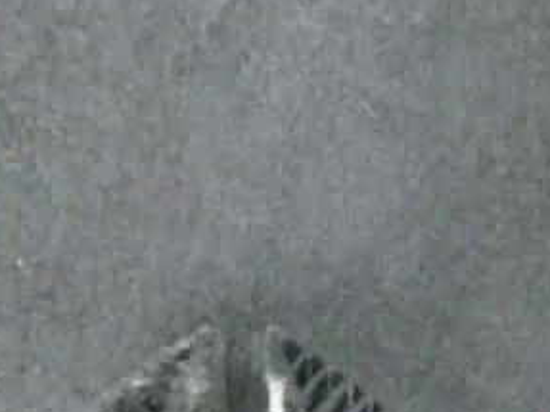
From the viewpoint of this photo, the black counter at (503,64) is 5 in away.
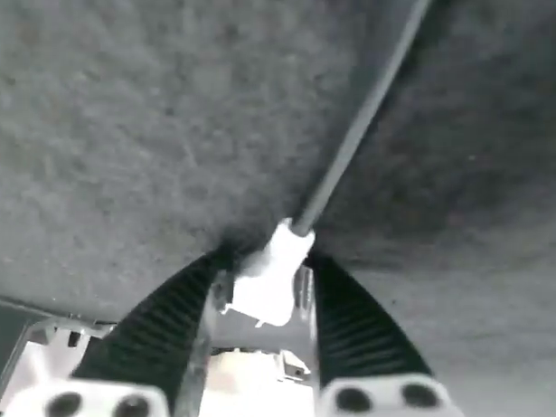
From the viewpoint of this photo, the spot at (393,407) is 3 in away.
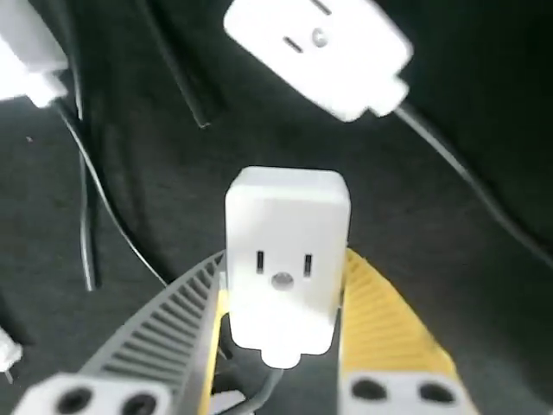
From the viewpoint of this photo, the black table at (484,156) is 6 in away.
